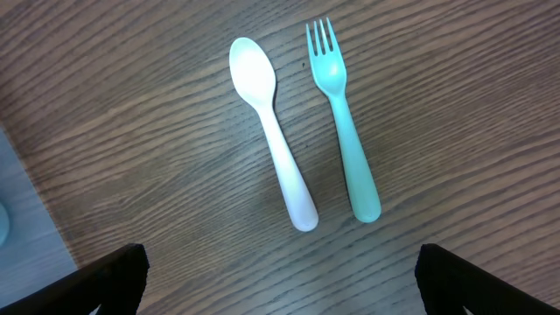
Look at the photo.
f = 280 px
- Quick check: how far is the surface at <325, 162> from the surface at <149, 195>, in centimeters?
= 15.3
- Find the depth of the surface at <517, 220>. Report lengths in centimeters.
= 22.3
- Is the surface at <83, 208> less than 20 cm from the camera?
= no
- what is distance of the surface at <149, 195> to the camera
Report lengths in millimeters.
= 244
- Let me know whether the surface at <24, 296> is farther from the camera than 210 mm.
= yes
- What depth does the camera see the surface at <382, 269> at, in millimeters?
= 235
